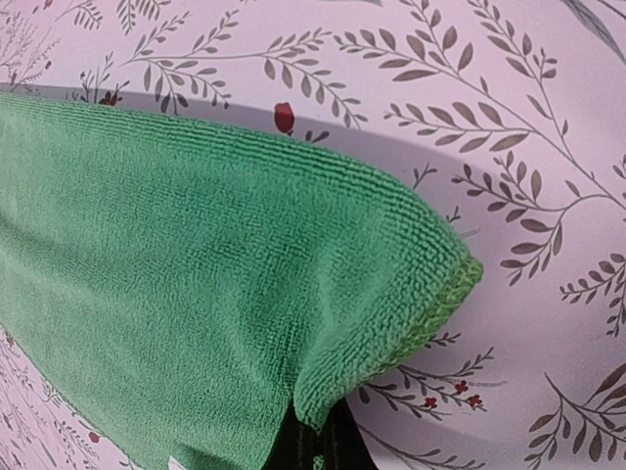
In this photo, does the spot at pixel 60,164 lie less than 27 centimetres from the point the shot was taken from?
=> Yes.
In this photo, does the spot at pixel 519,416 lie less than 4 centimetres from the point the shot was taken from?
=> No.
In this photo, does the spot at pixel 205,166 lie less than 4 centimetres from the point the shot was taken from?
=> No.
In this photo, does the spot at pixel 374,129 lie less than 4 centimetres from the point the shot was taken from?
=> No.
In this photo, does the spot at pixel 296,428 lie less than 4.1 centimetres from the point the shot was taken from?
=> No.
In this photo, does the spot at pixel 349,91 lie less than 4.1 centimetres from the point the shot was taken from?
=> No.
